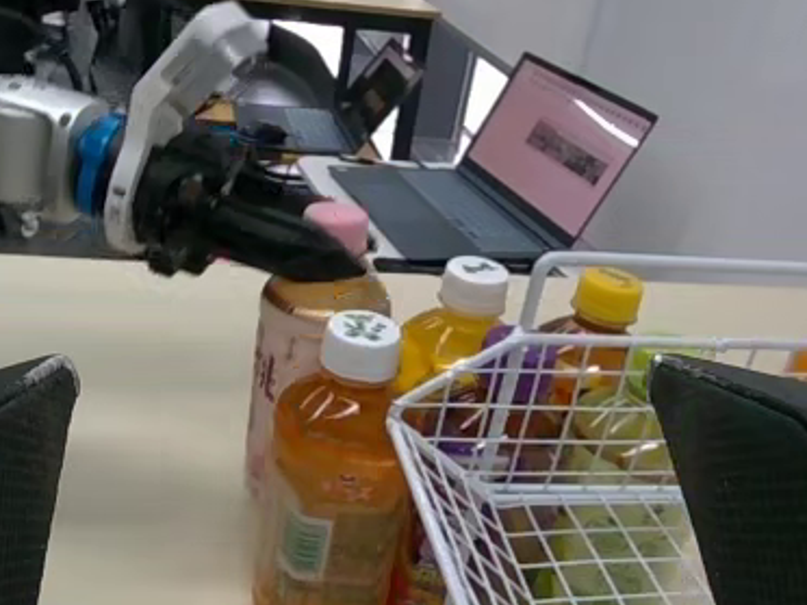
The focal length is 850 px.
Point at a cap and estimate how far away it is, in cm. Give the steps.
Location: (359, 341)
Edge pixels: (322, 348), (400, 348)
Size in pixels = 400 - 322 = 78 px
Physical size ~ 3.1 cm
Distance = focal length * physical size / size in pixels = 850 * 3.1 / 78 = 33.8 cm
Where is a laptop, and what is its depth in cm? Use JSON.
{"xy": [556, 142], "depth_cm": 124.6}
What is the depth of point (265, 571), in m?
0.384
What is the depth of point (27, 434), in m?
0.085
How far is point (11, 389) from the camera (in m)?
0.083
